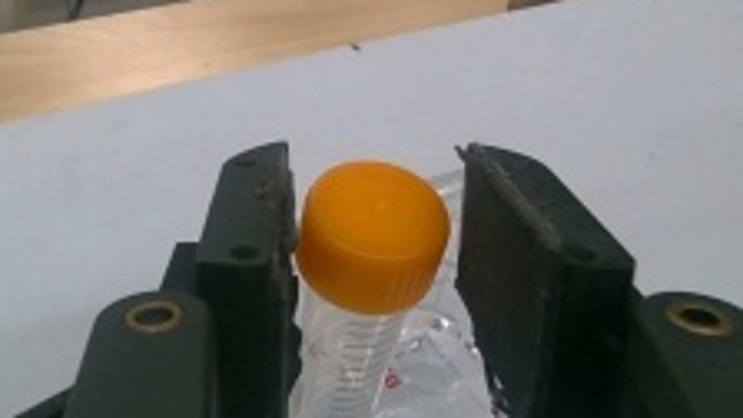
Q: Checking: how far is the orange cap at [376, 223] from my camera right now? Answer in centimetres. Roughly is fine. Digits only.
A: 9
